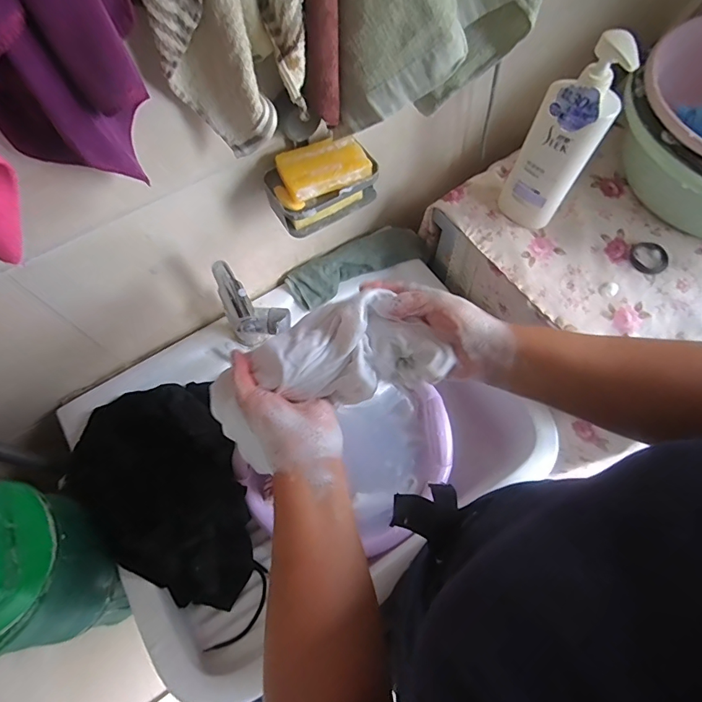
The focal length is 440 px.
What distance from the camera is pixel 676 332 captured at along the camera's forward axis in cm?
63.0

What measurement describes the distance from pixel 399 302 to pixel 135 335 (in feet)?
1.608

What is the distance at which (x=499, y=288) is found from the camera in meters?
0.686

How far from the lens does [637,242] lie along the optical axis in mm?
690

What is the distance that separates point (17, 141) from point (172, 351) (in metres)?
0.402

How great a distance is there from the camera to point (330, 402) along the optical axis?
0.408 metres

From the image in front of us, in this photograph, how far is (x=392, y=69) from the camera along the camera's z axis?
41.9 centimetres

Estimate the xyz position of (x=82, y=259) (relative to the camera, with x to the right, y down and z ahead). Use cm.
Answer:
(-32.7, -11.2, 53.6)

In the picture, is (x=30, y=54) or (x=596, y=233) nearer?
(x=30, y=54)

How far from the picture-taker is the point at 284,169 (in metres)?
0.540

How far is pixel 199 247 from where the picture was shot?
2.041 feet

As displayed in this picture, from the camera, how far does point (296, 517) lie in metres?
0.342

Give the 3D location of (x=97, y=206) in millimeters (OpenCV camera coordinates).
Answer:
(-283, -161, 492)

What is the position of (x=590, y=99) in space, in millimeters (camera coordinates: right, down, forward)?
(276, -289, 508)

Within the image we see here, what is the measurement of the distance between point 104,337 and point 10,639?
1.234ft

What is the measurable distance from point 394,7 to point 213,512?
63.0 centimetres

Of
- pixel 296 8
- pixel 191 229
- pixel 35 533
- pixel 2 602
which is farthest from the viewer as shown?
pixel 191 229

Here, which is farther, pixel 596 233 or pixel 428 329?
pixel 596 233

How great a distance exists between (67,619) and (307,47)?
68.0 centimetres

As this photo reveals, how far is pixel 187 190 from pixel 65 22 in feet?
0.831

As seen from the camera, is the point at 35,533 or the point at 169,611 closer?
the point at 35,533

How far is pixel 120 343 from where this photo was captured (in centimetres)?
68.5

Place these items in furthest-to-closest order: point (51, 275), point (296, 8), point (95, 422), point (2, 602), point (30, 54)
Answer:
point (95, 422) → point (51, 275) → point (2, 602) → point (296, 8) → point (30, 54)
